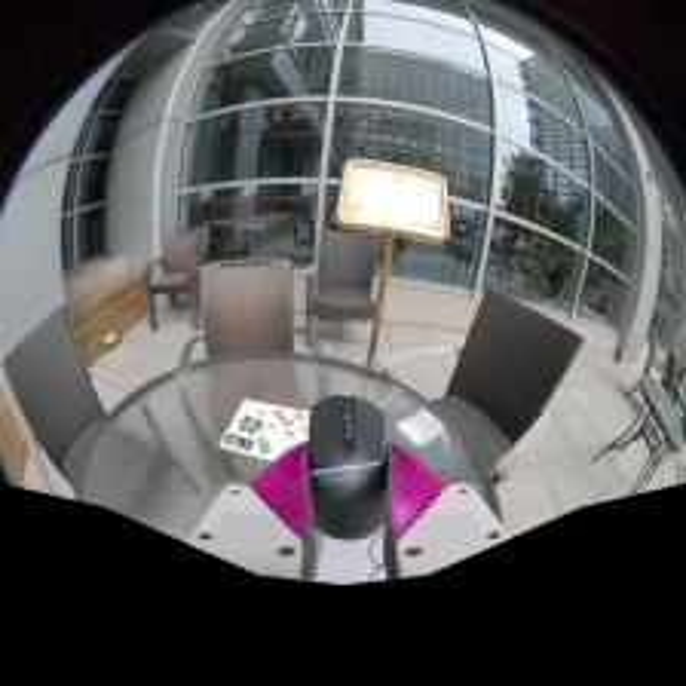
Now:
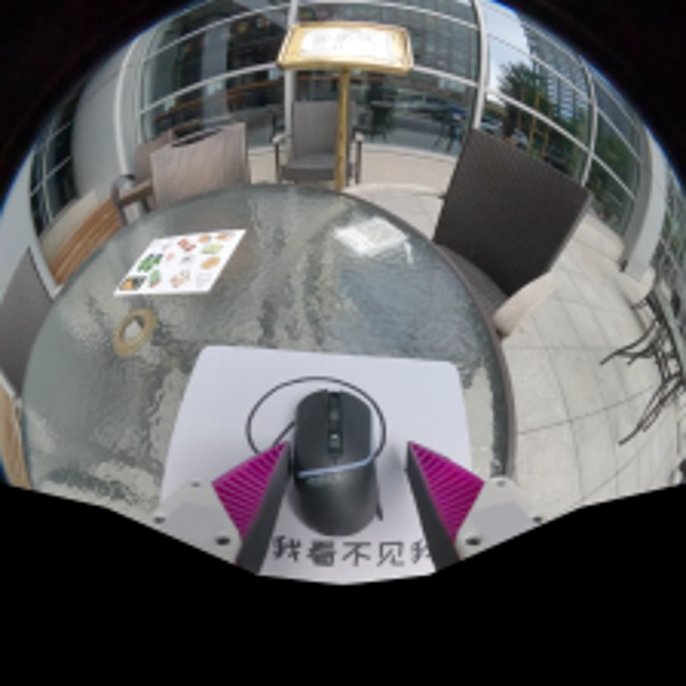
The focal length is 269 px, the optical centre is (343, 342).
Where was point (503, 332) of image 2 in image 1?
[501, 477]
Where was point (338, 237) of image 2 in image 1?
[400, 430]
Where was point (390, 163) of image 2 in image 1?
[405, 298]
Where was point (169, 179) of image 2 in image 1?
[218, 300]
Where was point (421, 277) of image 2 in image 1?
[454, 459]
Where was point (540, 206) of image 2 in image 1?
[539, 360]
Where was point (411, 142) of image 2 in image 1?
[425, 275]
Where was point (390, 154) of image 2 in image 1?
[406, 288]
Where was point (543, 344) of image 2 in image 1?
[538, 461]
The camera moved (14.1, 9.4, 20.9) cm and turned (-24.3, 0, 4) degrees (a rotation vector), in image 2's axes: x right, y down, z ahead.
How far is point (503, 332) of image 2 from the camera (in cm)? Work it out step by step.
Same point in image 1: (501, 477)
Lens distortion: too large to triangulate
Depth by eye ≈ 44.2 cm
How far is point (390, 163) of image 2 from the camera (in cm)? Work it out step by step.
Same point in image 1: (405, 298)
Lens distortion: too large to triangulate
Depth by eye ≈ 213.9 cm
